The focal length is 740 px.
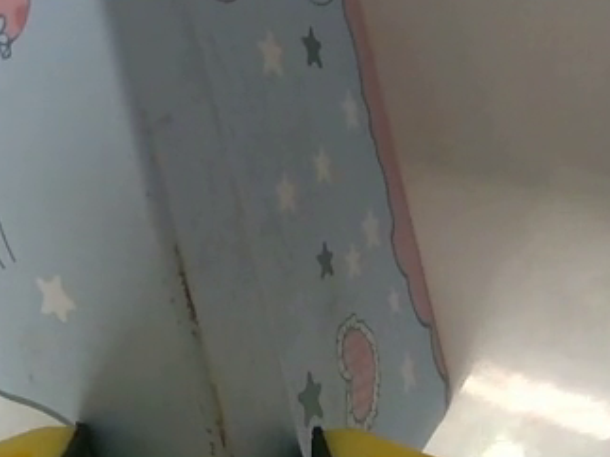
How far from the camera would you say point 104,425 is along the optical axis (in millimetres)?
85

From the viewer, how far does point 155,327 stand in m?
0.077

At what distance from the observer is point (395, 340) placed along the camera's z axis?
129 millimetres

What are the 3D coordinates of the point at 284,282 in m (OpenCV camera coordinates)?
(-0.003, 0.007, 0.096)

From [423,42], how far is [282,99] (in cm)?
4.4

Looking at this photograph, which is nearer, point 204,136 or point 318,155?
point 204,136

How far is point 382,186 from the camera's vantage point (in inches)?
5.28

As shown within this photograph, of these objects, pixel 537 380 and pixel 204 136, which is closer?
pixel 204 136

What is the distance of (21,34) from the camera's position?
0.077 metres

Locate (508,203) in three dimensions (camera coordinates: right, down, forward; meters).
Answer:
(0.035, -0.005, 0.137)

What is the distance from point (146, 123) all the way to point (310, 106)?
0.133 ft

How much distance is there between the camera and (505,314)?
0.143m

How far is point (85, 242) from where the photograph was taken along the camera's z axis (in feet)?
0.260

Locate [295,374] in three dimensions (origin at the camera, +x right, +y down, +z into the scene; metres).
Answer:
(-0.001, 0.018, 0.095)

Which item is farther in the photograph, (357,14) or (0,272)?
(357,14)

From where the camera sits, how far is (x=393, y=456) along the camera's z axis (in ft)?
0.278

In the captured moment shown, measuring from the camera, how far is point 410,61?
0.138 m

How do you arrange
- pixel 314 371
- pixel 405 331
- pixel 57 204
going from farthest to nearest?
pixel 405 331 → pixel 314 371 → pixel 57 204

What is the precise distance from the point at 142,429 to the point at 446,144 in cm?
8.1

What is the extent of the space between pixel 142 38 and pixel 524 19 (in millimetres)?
76

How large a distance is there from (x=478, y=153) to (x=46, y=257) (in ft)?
0.272

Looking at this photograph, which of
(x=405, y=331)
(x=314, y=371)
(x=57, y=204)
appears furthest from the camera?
(x=405, y=331)

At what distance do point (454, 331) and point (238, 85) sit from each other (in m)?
0.076
